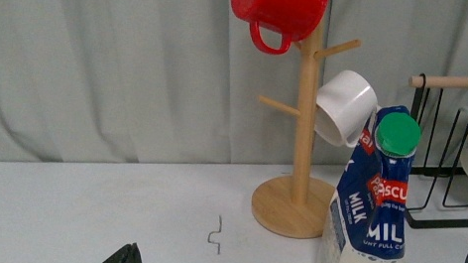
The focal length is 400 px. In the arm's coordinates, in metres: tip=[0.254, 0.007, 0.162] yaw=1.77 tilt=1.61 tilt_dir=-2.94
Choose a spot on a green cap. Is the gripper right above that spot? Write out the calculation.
Green cap: pixel (397, 131)
Spot straight below the gripper: below the picture
Gap right in the picture: about 0.092 m
Gap up in the picture: about 0.180 m
Picture right, in the arm's axes = (cos(yaw), sin(yaw)) = (cos(1.77), sin(1.77)) = (-0.198, 0.980)
Picture up, in the arm's axes = (-sin(yaw), cos(yaw)) = (-0.980, -0.198)
Move = gap right * picture right + gap up * picture up = 0.092 * (-0.198, 0.980) + 0.180 * (-0.980, -0.198) = (-0.195, 0.055) m
New position = tip + move = (0.254, 0.007) + (-0.195, 0.055) = (0.059, 0.062) m
Distance to move = sqrt((-0.195)^2 + 0.055^2) = 0.203 m
Lined up (within 0.02 m)? 0.203 >= 0.02, so no
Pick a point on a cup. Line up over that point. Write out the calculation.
Cup: pixel (346, 99)
Spot straight below the gripper: below the picture
Gap right in the picture: about 0.096 m
Gap up in the picture: about 0.360 m
Picture right, in the arm's axes = (cos(yaw), sin(yaw)) = (cos(1.77), sin(1.77)) = (-0.198, 0.980)
Picture up, in the arm's axes = (-sin(yaw), cos(yaw)) = (-0.980, -0.198)
Move = gap right * picture right + gap up * picture up = 0.096 * (-0.198, 0.980) + 0.360 * (-0.980, -0.198) = (-0.372, 0.023) m
New position = tip + move = (0.254, 0.007) + (-0.372, 0.023) = (-0.118, 0.030) m
Distance to move = sqrt((-0.372)^2 + 0.023^2) = 0.373 m
Lined up before moving (within 0.02 m)? 0.373 >= 0.02, so no
